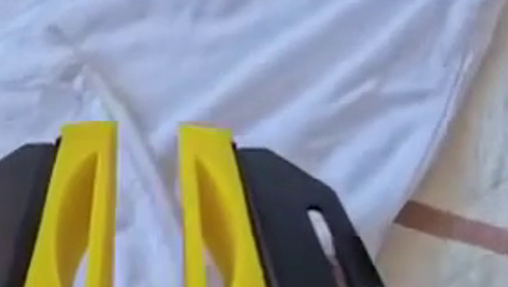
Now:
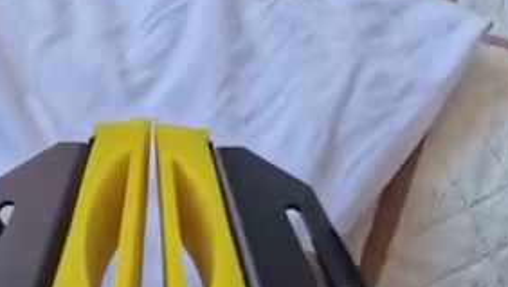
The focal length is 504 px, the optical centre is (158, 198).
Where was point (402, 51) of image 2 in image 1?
out of view
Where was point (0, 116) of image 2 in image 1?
out of view
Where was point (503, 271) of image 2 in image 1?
out of view
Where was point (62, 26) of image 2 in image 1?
out of view
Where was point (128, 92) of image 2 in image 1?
out of view
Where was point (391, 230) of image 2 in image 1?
out of view
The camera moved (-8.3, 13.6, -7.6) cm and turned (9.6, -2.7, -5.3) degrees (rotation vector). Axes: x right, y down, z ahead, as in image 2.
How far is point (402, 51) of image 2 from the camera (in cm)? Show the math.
Match in image 1: out of view, so can't triangulate
Estimated depth ≈ 22.3 cm
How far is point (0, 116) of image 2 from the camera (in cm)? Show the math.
Match in image 1: out of view, so can't triangulate
Estimated depth ≈ 27.6 cm
